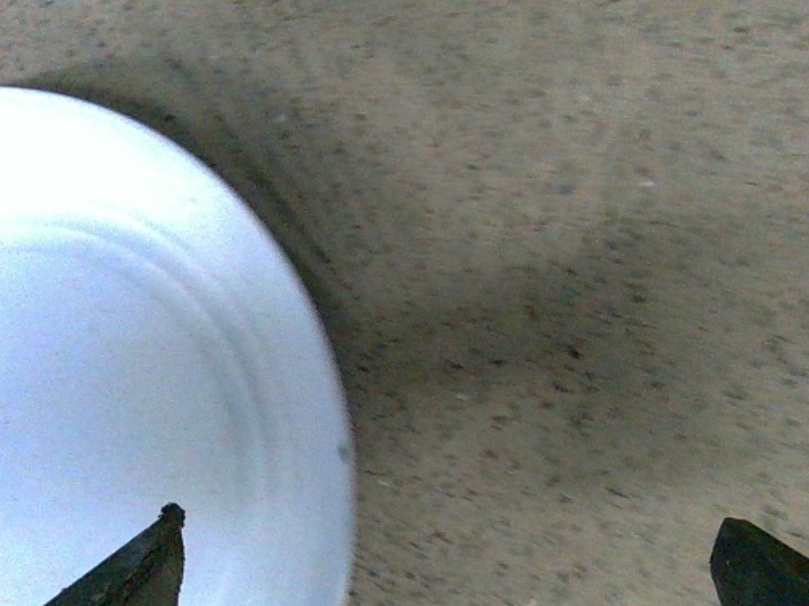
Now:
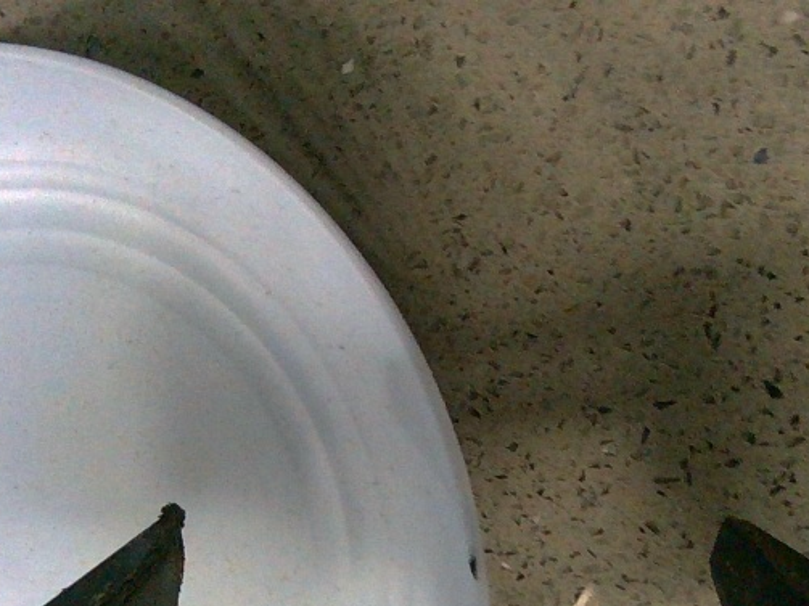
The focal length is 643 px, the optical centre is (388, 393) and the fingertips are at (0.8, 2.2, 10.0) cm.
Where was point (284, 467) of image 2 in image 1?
[218, 406]
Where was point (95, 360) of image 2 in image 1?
[79, 326]
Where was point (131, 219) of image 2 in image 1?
[112, 218]
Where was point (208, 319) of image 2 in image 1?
[165, 294]
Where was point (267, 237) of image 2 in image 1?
[212, 233]
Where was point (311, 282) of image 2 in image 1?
[243, 266]
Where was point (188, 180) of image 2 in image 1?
[158, 189]
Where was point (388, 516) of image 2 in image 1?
[295, 440]
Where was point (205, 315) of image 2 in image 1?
[163, 291]
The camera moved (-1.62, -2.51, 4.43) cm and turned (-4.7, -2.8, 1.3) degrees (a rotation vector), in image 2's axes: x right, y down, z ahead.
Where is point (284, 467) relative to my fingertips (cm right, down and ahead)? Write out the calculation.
Match in image 1: (218, 406)
Lens distortion: small
With the camera's turn undone = (218, 406) rotated by (4.7, 2.8, -1.3) degrees = (251, 357)
Shift in y = 357 − 467 = -110 px
Pixels from centre = 357 − 393 = -36 px
Depth = (focal length × move down − pixels from centre × move ahead) / shift = (643 × (-2.51) − (-36) × 4.43) / (-110) = (-1613.93 − (-159.48)) / (-110) = -1454.45 / (-110) = 13.2 cm
Right of the camera = (x − centre x) × depth / focal length = (284 − 388) × 13.2 / 643 = -2.1 cm
Down from the camera = (y − centre y) × depth / focal length = (467 − 393) × 13.2 / 643 = 1.5 cm
From the fingertips = (right, down, depth) − fingertips = (-2.1, 1.5, 13.2) − (0.8, 2.2, 10.0) = (-2.9, -0.7, 3.2) cm
Would the fingertips close on that exact spot? no
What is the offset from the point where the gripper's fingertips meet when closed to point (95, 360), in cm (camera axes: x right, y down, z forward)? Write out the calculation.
Match in image 1: (79, 326)
Lens distortion: small
With the camera's turn undone = (79, 326) rotated by (4.7, 2.8, -1.3) degrees = (112, 281)
Shift in y = 281 − 360 = -79 px
Pixels from centre = 281 − 393 = -112 px
Depth = (focal length × move down − pixels from centre × move ahead) / shift = (643 × (-2.51) − (-112) × 4.43) / (-79) = (-1613.93 − (-496.16)) / (-79) = -1117.77 / (-79) = 14.1 cm
Right of the camera = (x − centre x) × depth / focal length = (95 − 388) × 14.1 / 643 = -6.4 cm
Down from the camera = (y − centre y) × depth / focal length = (360 − 393) × 14.1 / 643 = -0.7 cm
From the fingertips = (right, down, depth) − fingertips = (-6.4, -0.7, 14.1) − (0.8, 2.2, 10.0) = (-7.2, -2.9, 4.1) cm
Would the fingertips close on that exact spot? no
